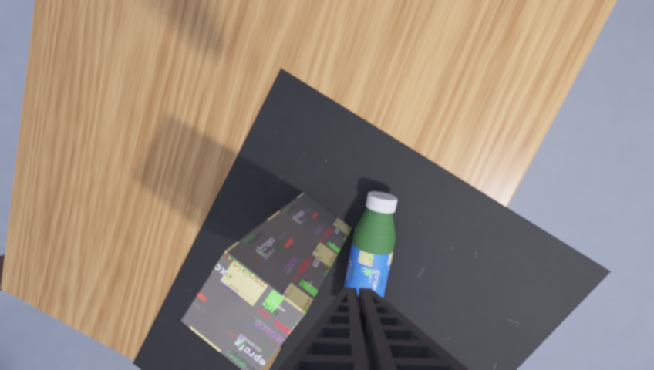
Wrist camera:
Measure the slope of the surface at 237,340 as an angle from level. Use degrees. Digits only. 0
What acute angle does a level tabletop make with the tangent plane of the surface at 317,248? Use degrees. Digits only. 90
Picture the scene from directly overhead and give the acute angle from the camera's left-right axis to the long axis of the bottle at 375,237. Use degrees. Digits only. 81
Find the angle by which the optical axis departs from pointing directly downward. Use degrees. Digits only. 18
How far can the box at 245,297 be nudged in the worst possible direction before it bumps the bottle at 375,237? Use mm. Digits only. 6
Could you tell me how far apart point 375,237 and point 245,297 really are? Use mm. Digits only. 157
